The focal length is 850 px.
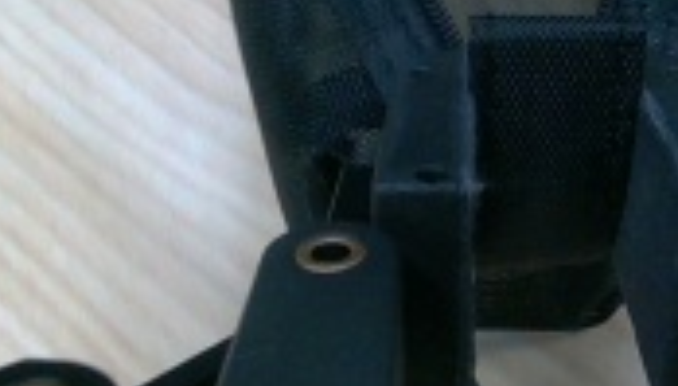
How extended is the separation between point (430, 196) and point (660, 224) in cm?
2.4

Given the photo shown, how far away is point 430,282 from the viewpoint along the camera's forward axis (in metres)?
0.077

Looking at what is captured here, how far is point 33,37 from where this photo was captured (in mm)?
196

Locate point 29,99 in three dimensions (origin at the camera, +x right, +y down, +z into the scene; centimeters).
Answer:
(-6.4, -2.0, 18.7)

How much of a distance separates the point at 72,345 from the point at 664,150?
11.4 centimetres

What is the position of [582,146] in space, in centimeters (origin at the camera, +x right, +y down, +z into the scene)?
(2.7, -0.5, 9.1)

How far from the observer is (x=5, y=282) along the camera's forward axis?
0.165m

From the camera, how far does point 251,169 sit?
0.579ft

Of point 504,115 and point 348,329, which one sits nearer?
point 348,329

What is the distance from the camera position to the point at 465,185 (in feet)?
0.245

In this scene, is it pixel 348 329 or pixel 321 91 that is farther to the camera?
pixel 321 91

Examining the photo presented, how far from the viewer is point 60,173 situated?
0.579ft

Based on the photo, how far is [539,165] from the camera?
9.3 cm

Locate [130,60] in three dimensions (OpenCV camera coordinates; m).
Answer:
(-0.045, -0.030, 0.192)

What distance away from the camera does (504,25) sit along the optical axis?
0.087 metres

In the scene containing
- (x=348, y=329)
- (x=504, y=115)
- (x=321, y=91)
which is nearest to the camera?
(x=348, y=329)

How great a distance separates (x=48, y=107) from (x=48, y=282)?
0.134 ft

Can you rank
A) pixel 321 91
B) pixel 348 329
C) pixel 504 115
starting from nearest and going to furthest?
pixel 348 329 < pixel 504 115 < pixel 321 91

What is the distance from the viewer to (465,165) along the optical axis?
7.7cm

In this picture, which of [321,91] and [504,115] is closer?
[504,115]

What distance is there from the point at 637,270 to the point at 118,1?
0.149 m

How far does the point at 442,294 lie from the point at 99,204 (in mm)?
110

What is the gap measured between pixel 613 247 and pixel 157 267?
0.094 meters
